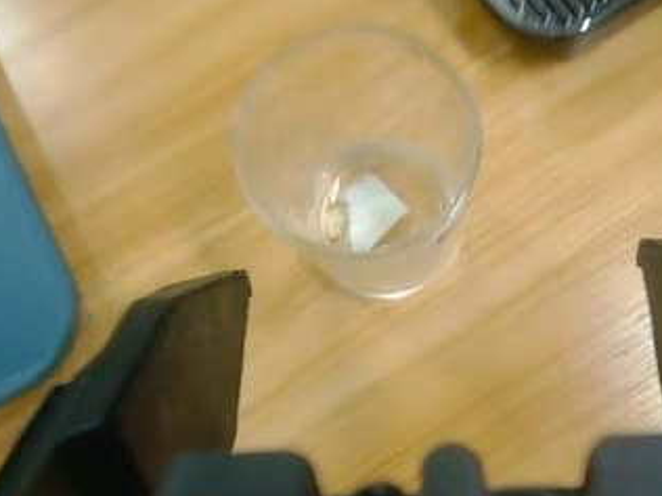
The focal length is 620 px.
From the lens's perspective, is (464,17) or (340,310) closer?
(340,310)

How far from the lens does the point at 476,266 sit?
0.250 meters

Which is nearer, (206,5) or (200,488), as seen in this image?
(200,488)

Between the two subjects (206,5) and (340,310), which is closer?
(340,310)

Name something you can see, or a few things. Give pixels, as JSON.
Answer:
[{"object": "glass", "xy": [357, 187]}]

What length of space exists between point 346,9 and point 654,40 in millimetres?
135

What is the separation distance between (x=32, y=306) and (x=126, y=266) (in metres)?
0.040

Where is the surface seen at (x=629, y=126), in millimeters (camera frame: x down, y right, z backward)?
(-52, 126, -254)

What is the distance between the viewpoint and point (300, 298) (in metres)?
0.259

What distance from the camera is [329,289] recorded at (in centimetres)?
25.8

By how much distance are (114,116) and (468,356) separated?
7.17 inches

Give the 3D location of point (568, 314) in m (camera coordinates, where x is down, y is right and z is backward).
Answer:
(0.026, 0.095, -0.238)

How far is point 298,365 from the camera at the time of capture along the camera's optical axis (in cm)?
25.2

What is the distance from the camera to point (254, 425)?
0.817 feet

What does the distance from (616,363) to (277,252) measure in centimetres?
14.5

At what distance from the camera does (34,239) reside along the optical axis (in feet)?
0.927

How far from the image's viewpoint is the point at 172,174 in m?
0.282

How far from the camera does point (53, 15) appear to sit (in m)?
0.311
